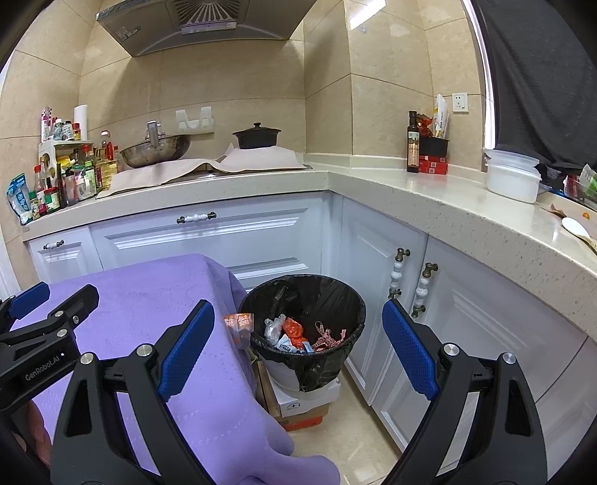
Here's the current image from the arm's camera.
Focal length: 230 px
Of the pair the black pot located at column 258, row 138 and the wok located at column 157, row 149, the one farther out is the black pot.
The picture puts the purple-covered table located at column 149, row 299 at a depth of 36.5 cm.
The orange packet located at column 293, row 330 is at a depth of 54.3 cm.
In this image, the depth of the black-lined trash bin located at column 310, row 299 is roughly 60.0 cm.
